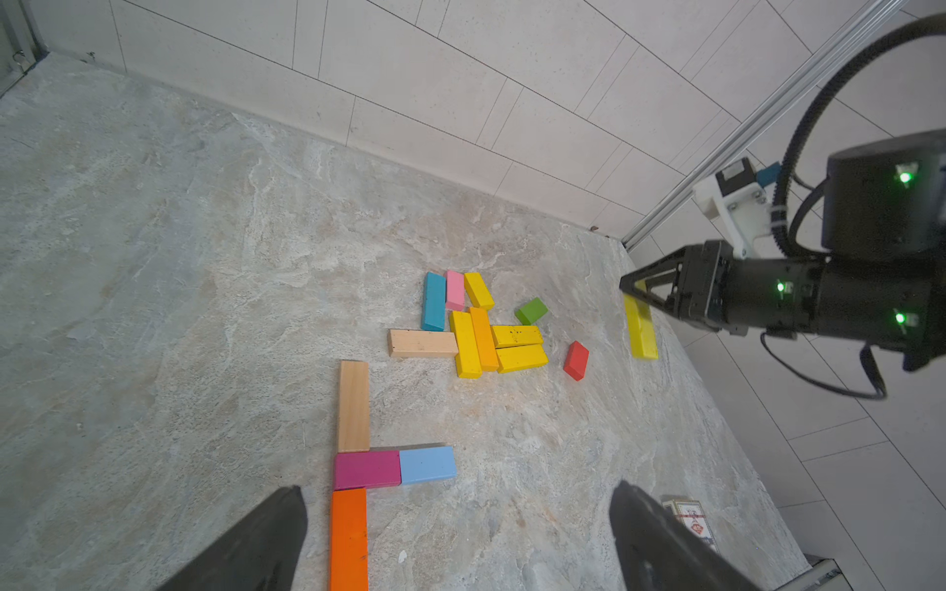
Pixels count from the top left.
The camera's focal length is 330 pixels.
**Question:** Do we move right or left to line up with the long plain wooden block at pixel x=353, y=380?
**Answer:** left

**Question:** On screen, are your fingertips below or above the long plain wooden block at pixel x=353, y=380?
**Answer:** Below.

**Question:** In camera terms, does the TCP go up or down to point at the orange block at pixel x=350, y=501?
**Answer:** down

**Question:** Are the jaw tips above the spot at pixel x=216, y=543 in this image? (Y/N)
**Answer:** Y.

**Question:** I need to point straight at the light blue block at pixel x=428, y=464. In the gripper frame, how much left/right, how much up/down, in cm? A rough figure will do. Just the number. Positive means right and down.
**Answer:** -3, 18

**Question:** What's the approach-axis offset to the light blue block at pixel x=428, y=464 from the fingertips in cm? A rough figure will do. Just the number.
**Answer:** 16

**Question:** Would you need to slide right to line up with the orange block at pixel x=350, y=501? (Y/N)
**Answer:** N.

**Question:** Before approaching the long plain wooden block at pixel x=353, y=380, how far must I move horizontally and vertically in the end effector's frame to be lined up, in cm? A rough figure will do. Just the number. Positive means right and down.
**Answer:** -11, 12

